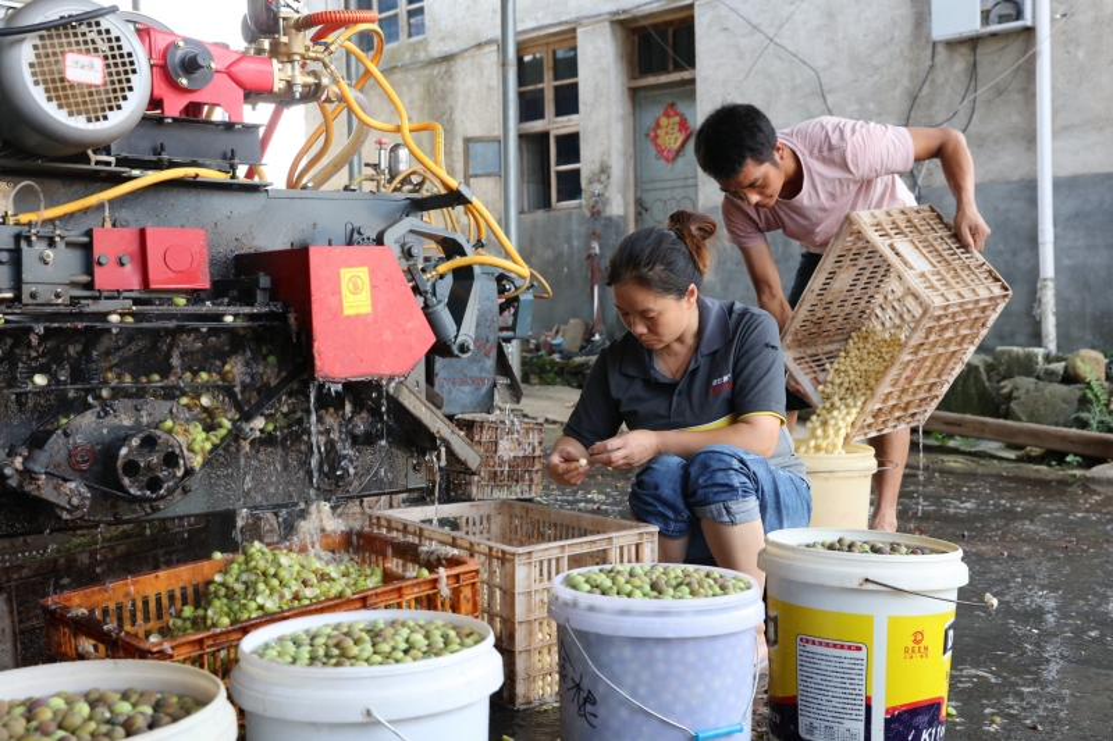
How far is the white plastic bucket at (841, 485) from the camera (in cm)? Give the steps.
Endpoints: (852, 442), (852, 528)
True span ~ 29.0 cm
Span in the image = 528 - 442 = 86 px
Focal length ~ 1050 px
Depth = focal length * true span / span in the image = 1050 * 29.0 / 86 = 354.1 cm
